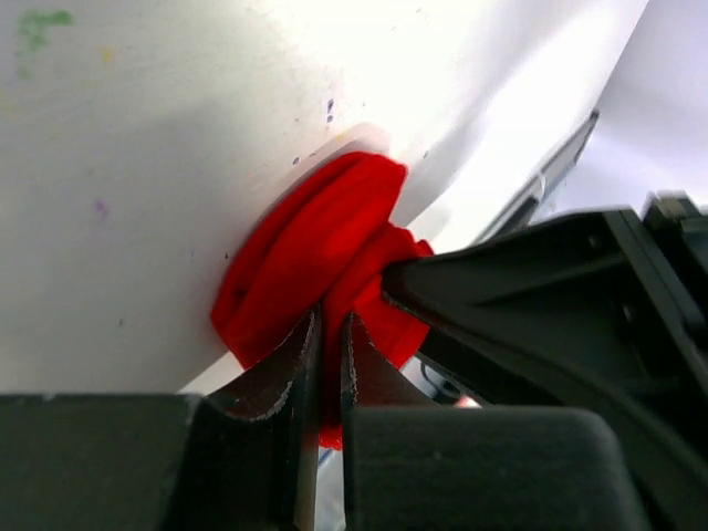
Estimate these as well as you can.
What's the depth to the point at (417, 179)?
18.7 cm.
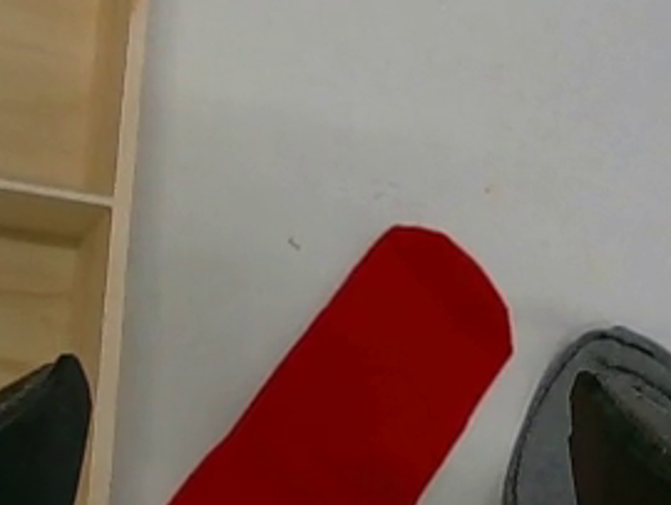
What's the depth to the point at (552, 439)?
43.9 cm.
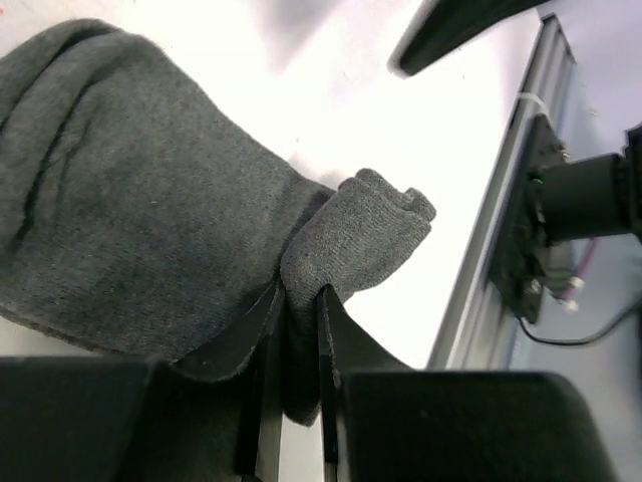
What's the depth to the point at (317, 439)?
16.2 cm.
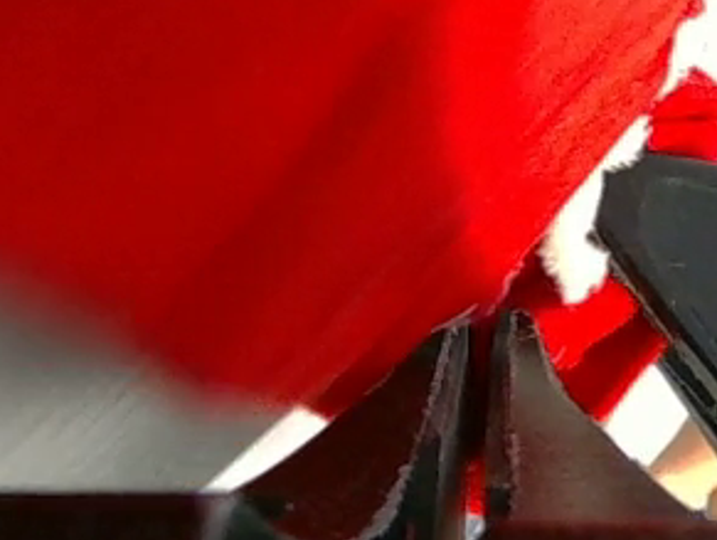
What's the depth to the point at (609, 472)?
8.2 cm.
